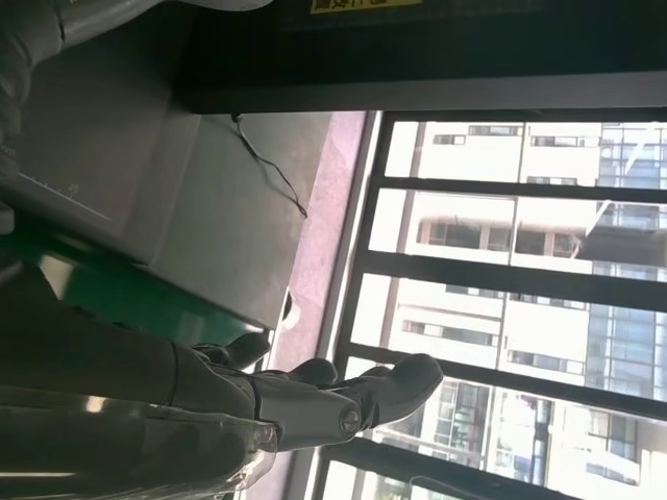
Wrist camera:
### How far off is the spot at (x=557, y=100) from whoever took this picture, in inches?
11.1

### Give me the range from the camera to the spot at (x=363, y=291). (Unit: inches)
83.9

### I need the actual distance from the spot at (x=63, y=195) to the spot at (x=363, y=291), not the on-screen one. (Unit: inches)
74.2

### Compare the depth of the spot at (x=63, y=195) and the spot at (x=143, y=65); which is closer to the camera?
spot at (x=63, y=195)

